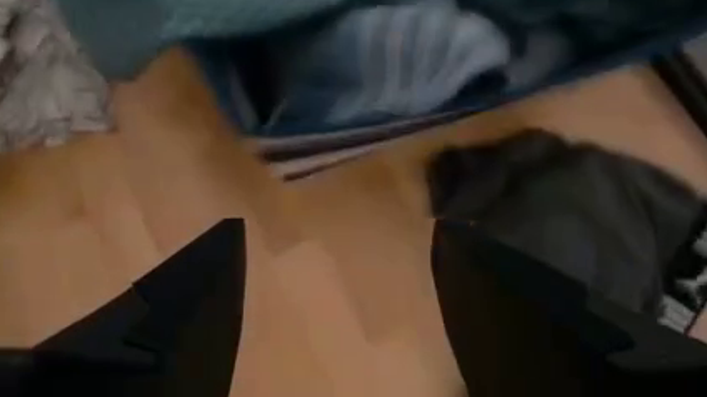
gripper to the dark grey garment @ (574,202): go left or go right? right
What is the depth value of the dark grey garment @ (574,202), in centimetres? Digits only. 43.2
